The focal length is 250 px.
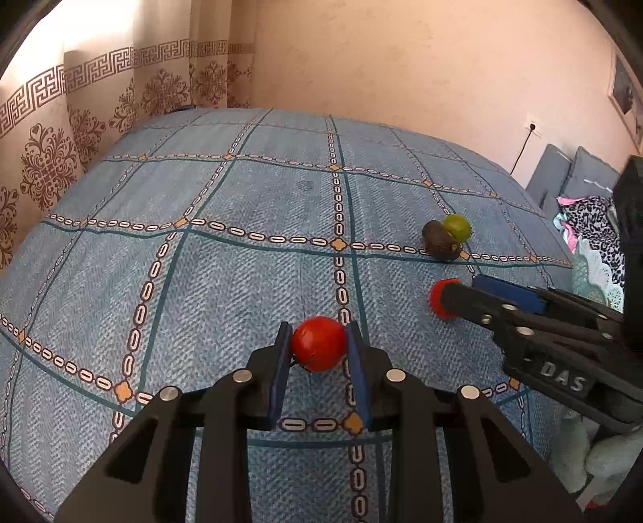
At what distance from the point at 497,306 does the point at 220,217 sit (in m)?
0.202

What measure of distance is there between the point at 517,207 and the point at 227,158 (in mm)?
440

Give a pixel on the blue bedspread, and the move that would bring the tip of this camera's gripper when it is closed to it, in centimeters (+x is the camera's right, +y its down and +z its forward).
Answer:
[241,258], offset (-5.3, -4.0, 3.5)

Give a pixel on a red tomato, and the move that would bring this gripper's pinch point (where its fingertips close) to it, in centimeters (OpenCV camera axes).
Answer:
(318, 343), offset (0.0, 0.0, -2.4)

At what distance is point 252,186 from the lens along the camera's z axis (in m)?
0.223

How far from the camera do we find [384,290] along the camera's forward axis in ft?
0.552

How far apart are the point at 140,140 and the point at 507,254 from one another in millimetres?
538

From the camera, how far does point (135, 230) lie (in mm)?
163

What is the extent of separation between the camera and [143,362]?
104mm

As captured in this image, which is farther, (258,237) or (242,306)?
(258,237)

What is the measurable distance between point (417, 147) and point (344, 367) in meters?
0.418

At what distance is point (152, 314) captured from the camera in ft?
0.404

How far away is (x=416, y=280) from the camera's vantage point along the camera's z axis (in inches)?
7.08

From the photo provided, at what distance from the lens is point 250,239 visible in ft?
0.585

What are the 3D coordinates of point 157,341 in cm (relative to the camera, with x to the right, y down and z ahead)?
(-9.2, 4.4, 11.4)

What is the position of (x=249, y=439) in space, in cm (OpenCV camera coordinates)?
(-3.4, 8.4, 9.4)

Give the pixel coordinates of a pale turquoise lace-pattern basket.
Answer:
(595, 274)

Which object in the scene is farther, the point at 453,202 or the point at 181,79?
the point at 181,79

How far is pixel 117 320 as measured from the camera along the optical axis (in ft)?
0.372

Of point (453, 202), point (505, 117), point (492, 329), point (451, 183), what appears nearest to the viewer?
point (492, 329)
